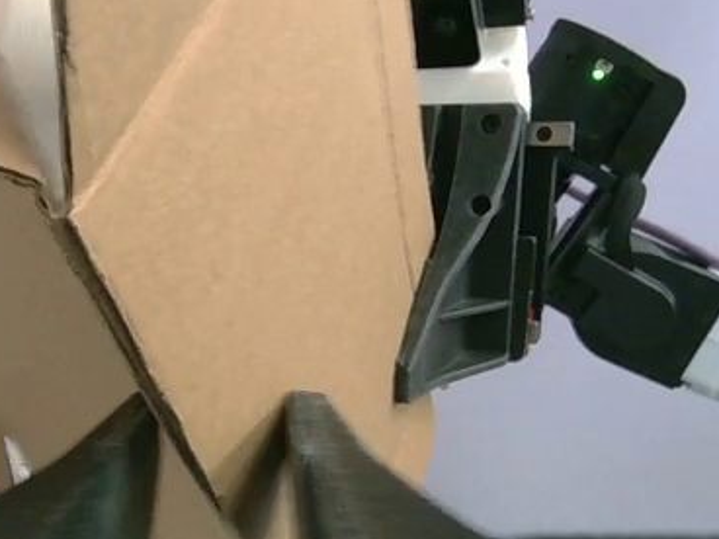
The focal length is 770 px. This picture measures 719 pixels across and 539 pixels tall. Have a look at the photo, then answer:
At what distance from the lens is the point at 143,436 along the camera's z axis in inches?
4.62

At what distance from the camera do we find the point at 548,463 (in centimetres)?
77.5

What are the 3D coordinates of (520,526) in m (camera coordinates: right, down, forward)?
(0.162, 0.261, 0.789)

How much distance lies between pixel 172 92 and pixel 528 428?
719 millimetres

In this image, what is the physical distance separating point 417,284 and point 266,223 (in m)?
0.13

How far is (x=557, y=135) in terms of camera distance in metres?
0.31

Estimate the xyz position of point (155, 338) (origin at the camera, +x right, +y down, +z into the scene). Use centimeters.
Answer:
(-2.9, 1.0, 10.7)

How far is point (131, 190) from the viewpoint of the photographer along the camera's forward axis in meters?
0.10

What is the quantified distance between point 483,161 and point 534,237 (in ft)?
0.14

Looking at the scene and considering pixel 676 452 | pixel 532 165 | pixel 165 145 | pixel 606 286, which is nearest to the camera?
pixel 165 145

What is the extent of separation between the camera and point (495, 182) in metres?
0.29

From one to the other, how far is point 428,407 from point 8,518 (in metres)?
0.22

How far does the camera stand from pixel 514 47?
0.32m

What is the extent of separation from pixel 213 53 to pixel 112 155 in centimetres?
2.7

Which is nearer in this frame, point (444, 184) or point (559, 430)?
point (444, 184)

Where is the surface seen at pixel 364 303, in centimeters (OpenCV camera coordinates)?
(0.1, 0.9, 20.1)

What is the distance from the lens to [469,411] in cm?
78.3

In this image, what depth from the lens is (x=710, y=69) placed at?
0.67 metres

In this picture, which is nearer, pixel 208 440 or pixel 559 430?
pixel 208 440

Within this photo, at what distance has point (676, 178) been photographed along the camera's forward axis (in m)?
0.69

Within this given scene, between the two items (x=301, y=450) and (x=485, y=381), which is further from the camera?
(x=485, y=381)

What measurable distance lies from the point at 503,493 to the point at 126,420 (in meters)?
0.72

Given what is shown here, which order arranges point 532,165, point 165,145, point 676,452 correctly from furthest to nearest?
point 676,452, point 532,165, point 165,145
